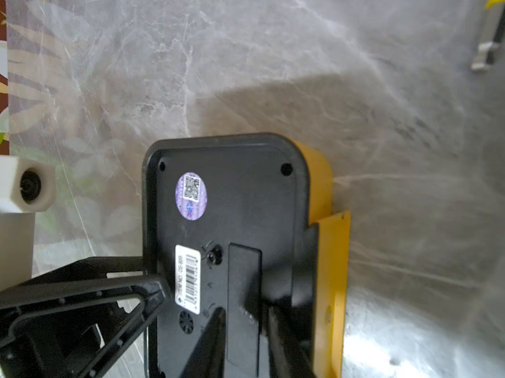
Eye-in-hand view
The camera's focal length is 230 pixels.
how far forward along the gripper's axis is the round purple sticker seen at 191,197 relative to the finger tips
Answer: 0.044 m.
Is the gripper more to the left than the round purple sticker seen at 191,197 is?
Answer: No.
